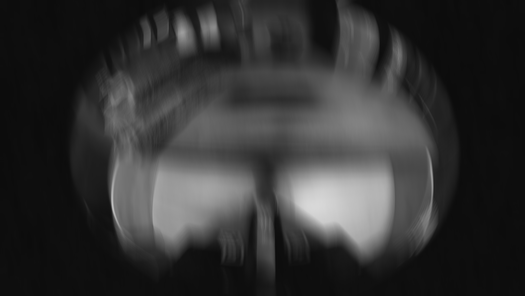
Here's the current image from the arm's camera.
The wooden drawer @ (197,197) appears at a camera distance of 18 cm.
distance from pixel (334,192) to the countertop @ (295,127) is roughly 14 cm
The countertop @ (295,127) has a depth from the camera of 10 cm.
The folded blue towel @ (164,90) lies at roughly 8 cm from the camera.
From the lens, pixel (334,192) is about 18 cm away.
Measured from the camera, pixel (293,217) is 11 cm away.
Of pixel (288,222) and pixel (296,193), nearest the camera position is pixel (288,222).
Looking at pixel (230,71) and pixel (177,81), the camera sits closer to pixel (177,81).
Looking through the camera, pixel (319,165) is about 19 cm away.
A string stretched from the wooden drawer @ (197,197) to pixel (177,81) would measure 19 cm.
